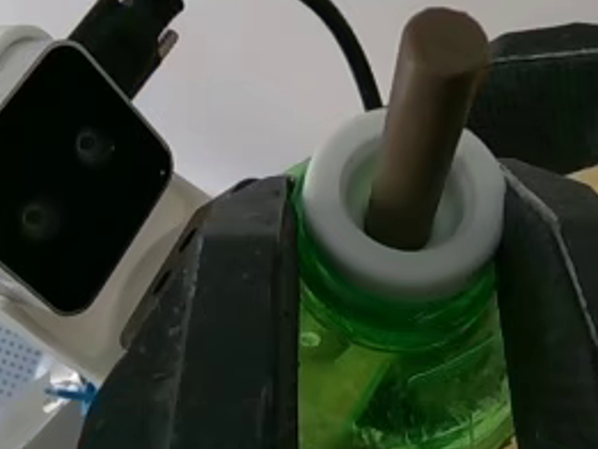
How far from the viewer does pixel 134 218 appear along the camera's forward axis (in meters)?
0.186

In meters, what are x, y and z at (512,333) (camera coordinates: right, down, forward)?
(0.021, 0.011, 0.091)

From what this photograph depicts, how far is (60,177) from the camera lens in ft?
0.577

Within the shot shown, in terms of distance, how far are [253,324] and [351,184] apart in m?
0.027

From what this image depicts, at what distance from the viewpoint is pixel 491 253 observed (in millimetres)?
90

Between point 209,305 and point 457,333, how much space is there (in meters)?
0.035

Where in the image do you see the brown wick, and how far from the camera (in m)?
(422,122), 0.077 m

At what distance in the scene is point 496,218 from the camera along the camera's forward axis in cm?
9.0

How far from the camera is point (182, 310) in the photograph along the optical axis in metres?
0.074

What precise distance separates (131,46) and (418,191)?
138 mm

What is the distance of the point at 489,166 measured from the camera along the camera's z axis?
9.3 centimetres

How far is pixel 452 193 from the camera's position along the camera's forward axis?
0.305ft

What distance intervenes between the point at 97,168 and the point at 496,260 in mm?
106

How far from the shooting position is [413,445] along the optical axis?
0.346ft

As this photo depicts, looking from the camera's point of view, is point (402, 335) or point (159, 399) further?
point (402, 335)

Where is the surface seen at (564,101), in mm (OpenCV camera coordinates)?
(41, -19, 136)
